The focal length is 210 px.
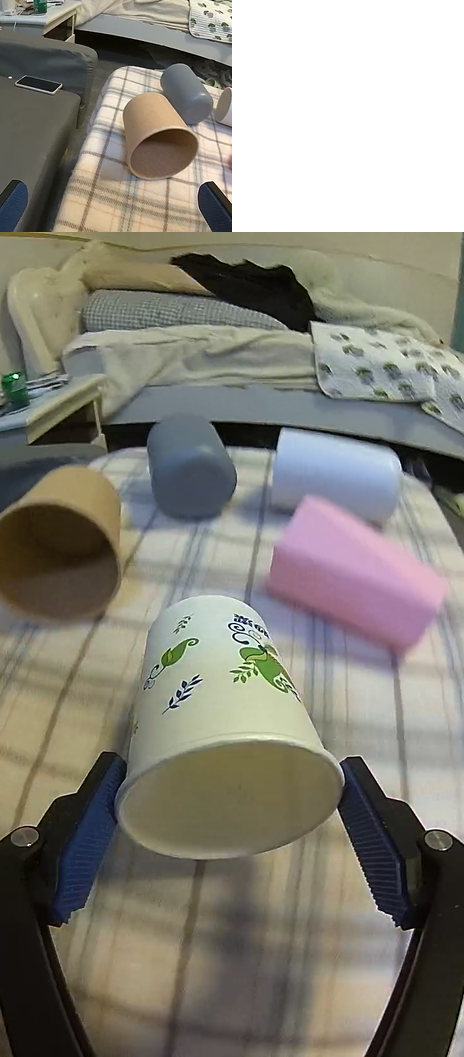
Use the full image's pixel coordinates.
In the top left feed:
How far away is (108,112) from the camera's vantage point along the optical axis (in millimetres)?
350

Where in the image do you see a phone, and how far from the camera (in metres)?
(38, 85), 0.701 metres

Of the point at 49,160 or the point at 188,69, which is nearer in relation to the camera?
the point at 188,69

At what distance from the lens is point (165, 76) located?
383mm

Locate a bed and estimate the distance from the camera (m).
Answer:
(153,4), 1.193 m

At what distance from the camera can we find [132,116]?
0.847 ft

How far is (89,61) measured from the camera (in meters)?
0.67

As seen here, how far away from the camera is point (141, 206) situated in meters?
0.23

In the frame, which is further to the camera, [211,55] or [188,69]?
[211,55]

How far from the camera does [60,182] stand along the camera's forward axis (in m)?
0.59

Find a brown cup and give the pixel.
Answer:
(159, 137)

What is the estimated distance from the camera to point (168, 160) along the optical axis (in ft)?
0.91

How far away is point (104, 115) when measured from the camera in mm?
342

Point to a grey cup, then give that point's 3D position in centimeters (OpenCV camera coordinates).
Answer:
[186, 92], at (11.7, -4.0, 33.4)

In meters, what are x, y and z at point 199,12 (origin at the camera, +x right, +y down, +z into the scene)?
(0.546, -0.681, 1.160)

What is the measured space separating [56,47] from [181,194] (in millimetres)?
608

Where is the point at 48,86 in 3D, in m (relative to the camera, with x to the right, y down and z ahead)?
(-0.236, -0.104, 0.702)

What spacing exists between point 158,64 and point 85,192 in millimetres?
1537

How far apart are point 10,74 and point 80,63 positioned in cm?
30.0

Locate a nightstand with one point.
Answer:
(38,17)

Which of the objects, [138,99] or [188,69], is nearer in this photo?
[138,99]

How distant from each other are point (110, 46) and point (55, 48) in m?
1.11
